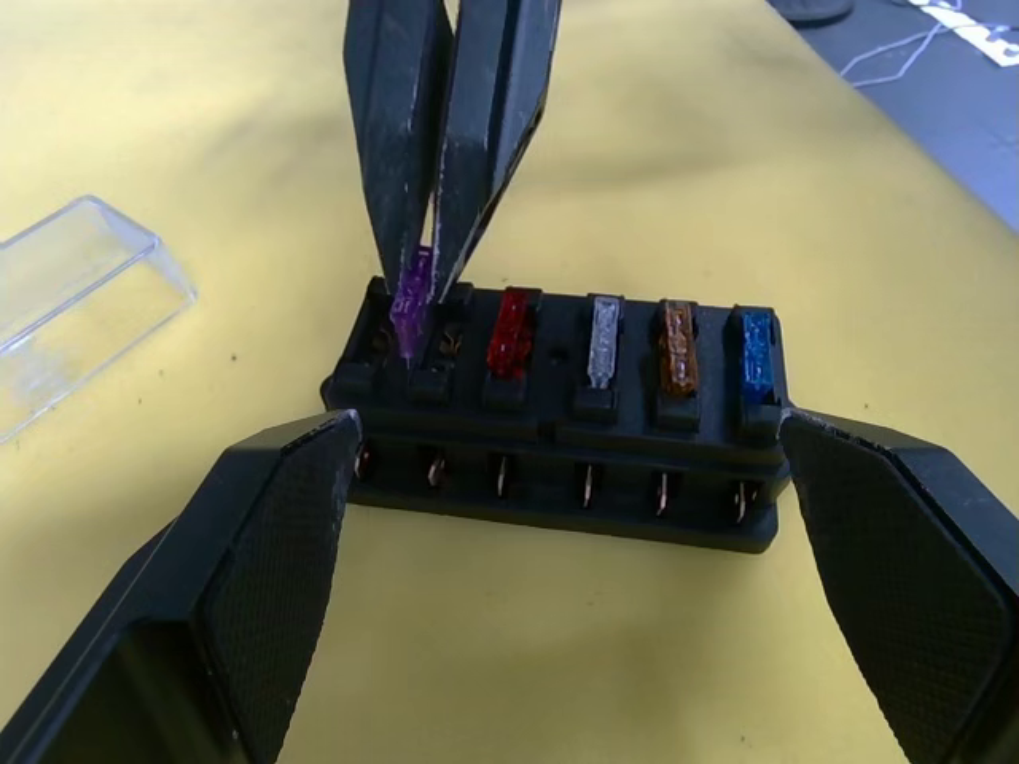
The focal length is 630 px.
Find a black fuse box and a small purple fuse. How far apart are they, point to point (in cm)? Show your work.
Black fuse box: at (543, 449), depth ≈ 12.3 cm
Small purple fuse: at (416, 279), depth ≈ 11.7 cm
Difference across the image ≈ 4.0 cm
Depth difference = 12.3 − 11.7 = 0.6 cm
Straight-line distance = √(difference across the image² + depth difference²) = √(4.0² + 0.6²) = 4.0 cm
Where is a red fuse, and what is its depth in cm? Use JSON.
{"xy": [507, 357], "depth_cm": 12.2}
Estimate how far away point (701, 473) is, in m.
0.119
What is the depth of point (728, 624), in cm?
12.1
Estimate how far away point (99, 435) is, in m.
0.157
